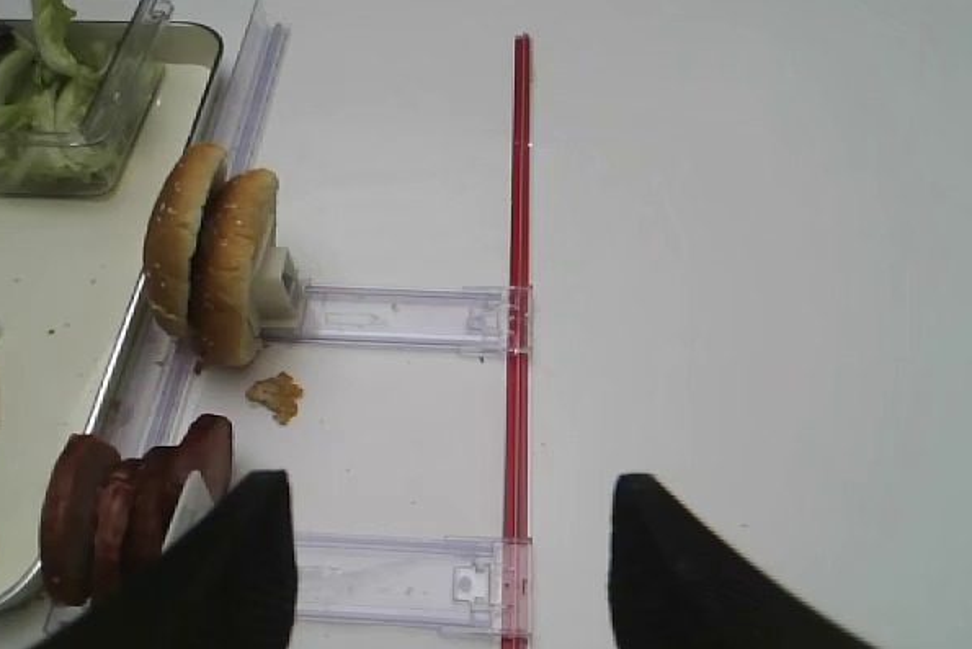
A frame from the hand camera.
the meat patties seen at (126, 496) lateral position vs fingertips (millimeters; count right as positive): -117
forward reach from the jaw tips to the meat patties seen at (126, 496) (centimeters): 14.8
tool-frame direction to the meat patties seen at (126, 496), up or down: down
